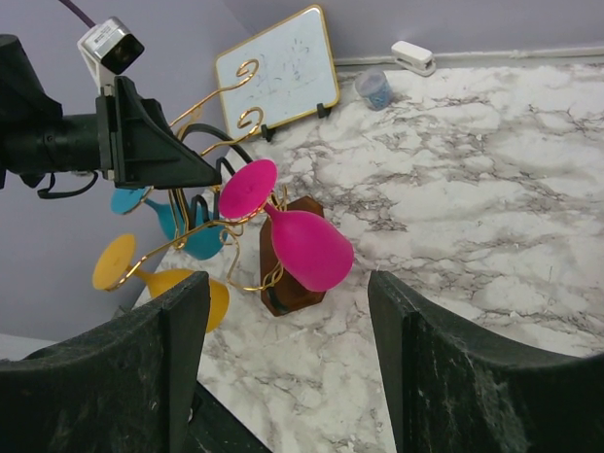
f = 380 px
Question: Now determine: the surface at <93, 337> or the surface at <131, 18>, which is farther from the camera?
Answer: surface at <131, 18>

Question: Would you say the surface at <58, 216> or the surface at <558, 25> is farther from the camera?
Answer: surface at <58, 216>

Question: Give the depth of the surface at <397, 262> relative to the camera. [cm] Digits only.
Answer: 56.7

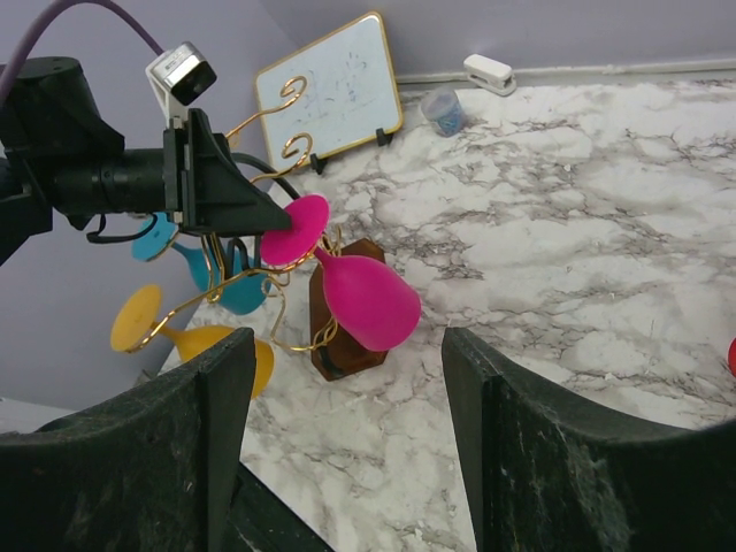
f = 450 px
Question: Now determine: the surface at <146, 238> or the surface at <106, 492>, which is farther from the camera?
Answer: surface at <146, 238>

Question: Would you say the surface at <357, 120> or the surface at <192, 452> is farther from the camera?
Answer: surface at <357, 120>

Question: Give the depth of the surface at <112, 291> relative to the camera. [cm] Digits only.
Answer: 82.1

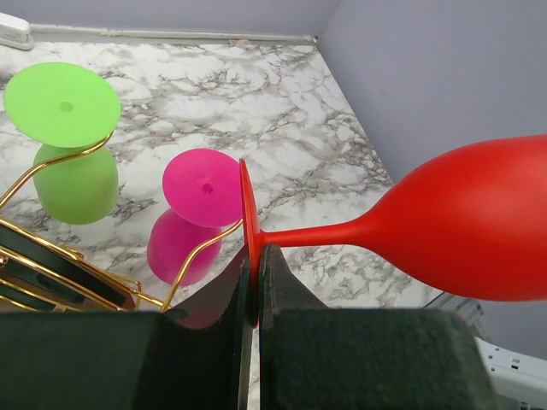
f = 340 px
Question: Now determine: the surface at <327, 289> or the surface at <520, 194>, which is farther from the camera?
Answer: surface at <327, 289>

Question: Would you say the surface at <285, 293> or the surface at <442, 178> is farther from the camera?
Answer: surface at <442, 178>

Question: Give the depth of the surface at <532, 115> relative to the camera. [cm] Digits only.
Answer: 59.7

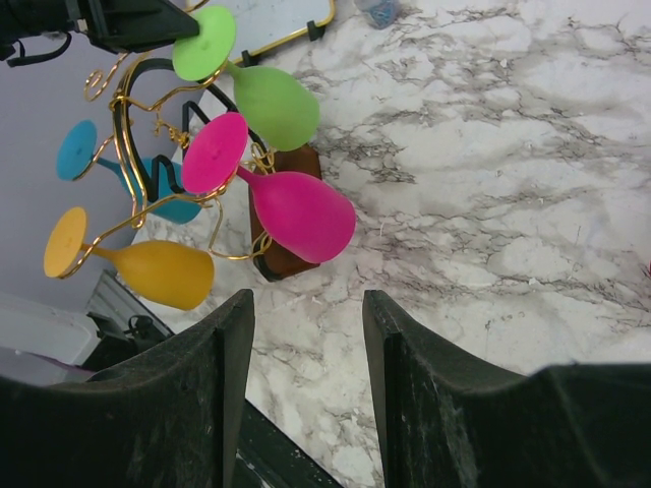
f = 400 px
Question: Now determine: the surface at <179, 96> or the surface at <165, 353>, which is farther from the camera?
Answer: surface at <179, 96>

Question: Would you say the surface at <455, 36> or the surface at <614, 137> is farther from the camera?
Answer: surface at <455, 36>

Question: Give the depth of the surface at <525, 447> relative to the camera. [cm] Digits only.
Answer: 4.0

